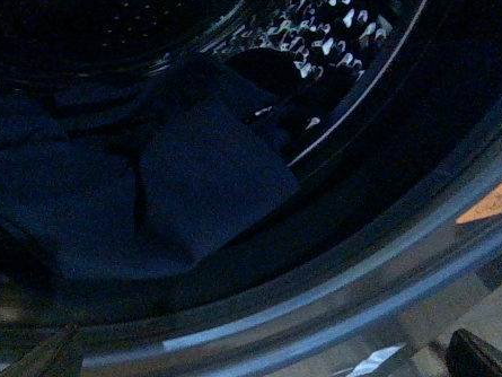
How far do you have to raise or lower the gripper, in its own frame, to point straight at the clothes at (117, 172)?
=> down 3.0 cm
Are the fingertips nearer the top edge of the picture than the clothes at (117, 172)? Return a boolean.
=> false
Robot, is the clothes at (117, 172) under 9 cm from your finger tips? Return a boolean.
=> false
